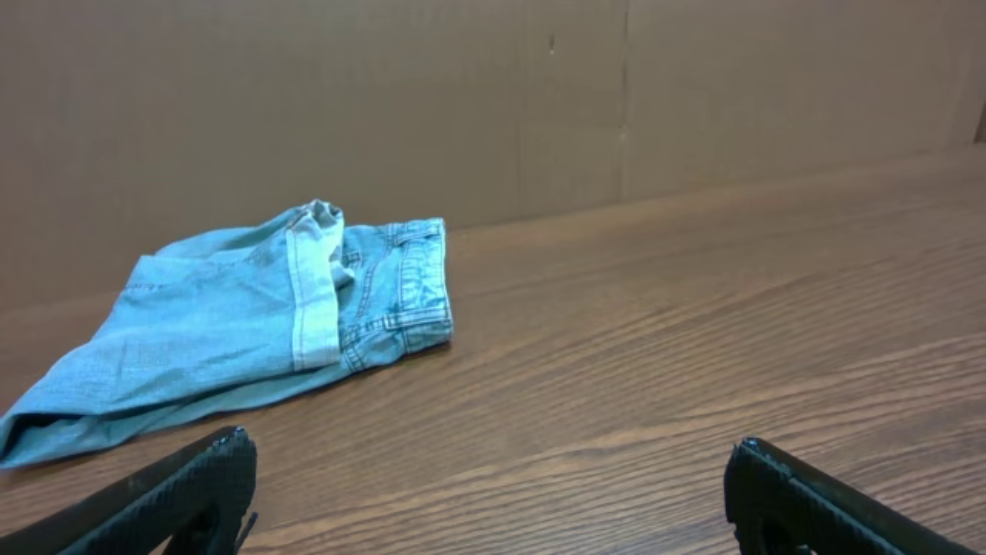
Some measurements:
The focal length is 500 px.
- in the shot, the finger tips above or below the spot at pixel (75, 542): above
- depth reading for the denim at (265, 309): 400 millimeters
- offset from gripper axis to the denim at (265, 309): left 183 millimeters, then down 125 millimeters
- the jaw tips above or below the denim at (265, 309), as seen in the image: below
